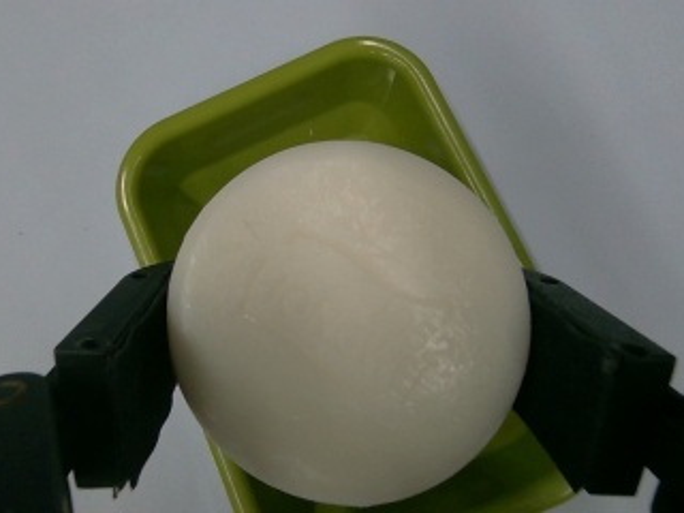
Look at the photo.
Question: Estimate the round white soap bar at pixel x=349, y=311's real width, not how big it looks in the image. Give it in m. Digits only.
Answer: 0.060

